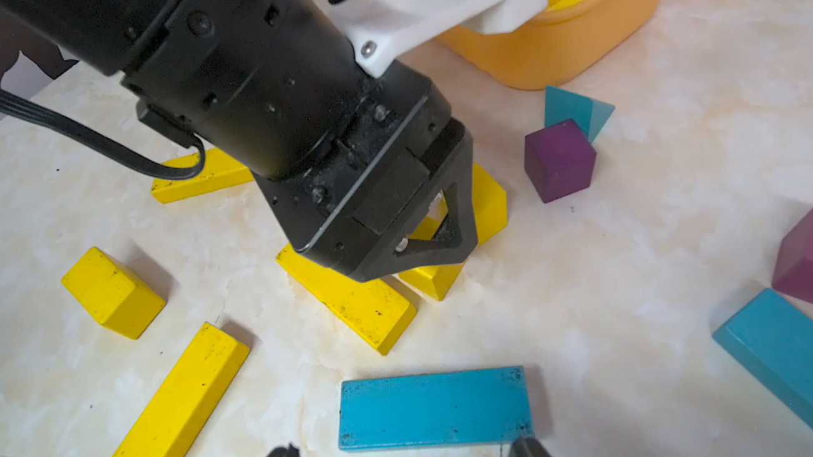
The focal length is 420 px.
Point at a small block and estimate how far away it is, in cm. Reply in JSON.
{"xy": [472, 405], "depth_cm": 19.4}
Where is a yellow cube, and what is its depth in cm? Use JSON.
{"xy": [118, 298], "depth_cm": 25.7}
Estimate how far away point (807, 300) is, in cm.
19.6
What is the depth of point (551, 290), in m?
0.227
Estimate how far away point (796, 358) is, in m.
0.174
